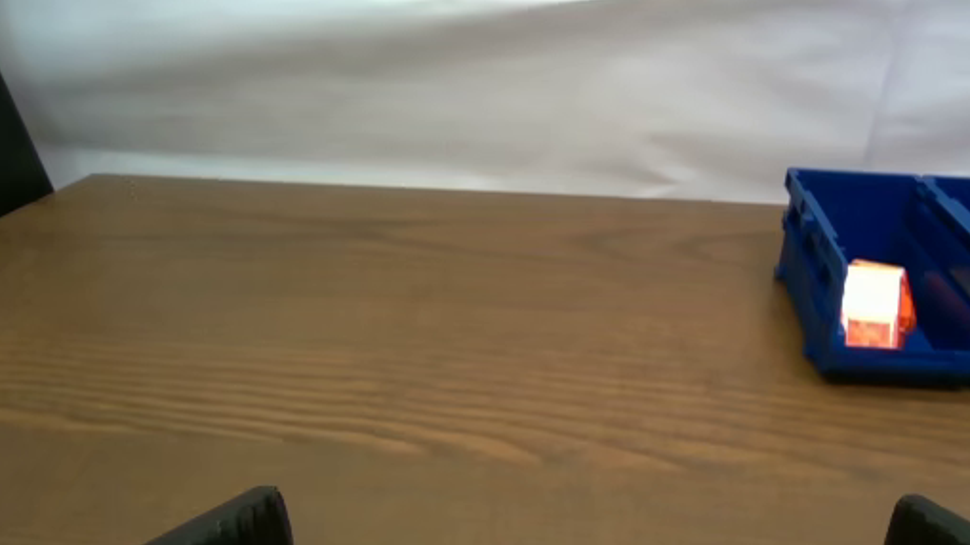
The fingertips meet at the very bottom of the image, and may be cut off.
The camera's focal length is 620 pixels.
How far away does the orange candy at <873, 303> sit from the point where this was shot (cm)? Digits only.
37.3
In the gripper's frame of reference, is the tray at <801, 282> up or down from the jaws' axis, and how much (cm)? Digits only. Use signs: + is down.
10.4
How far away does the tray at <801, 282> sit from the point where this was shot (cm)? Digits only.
42.4
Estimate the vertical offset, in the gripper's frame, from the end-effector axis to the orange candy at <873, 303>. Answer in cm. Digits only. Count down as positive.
9.3
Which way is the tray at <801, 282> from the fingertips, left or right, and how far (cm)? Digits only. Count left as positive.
-13.4
